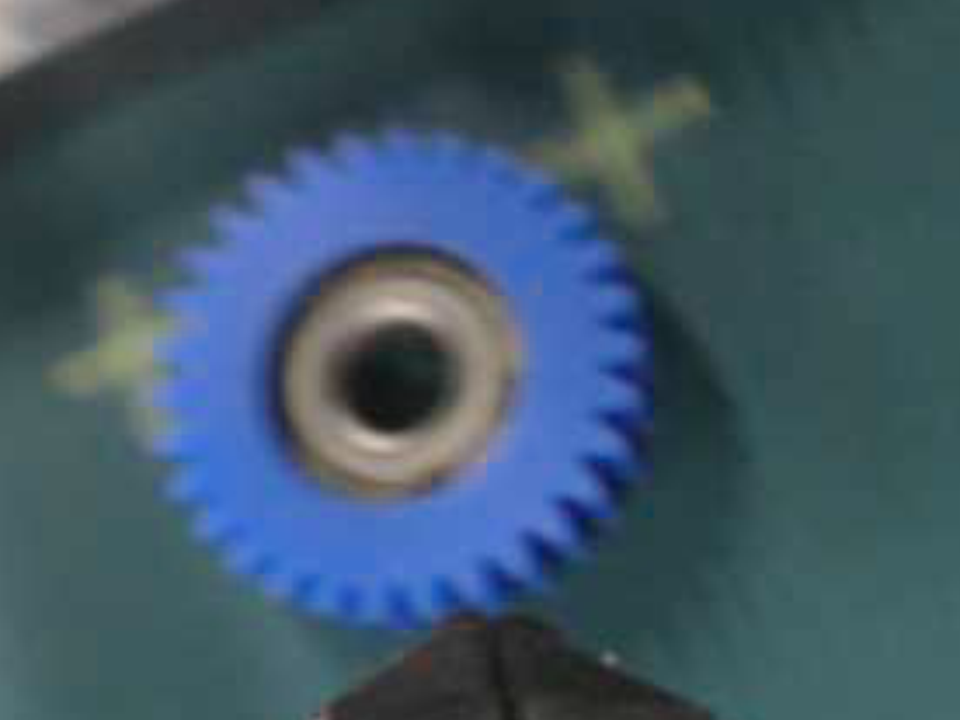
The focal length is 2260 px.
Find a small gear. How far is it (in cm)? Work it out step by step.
Pixel: (401, 398)
Edge pixels: (403, 133), (403, 624)
Span in the image = 624 - 133 = 491 px
Actual span ~ 6.1 cm
Depth = focal length * actual span / span in the image = 2260 * 6.1 / 491 = 28.1 cm
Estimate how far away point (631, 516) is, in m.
0.288
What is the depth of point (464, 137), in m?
0.300
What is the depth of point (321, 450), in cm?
28.3
